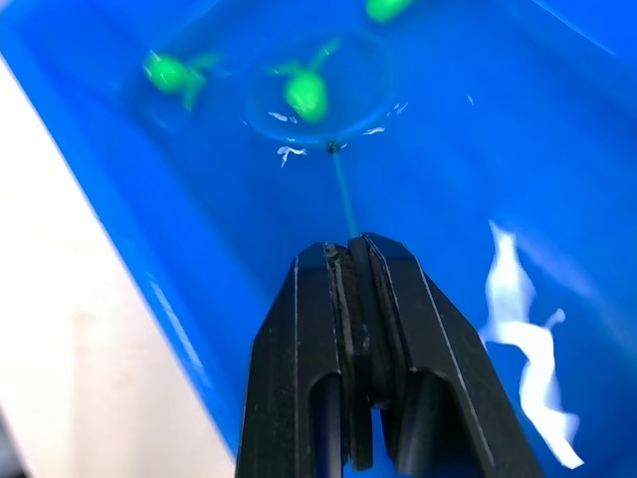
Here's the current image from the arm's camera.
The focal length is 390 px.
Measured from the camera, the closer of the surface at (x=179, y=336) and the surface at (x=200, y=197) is the surface at (x=179, y=336).
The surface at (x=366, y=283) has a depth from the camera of 7.2cm.
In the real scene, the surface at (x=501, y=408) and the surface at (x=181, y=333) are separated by 7.7cm, point to point.
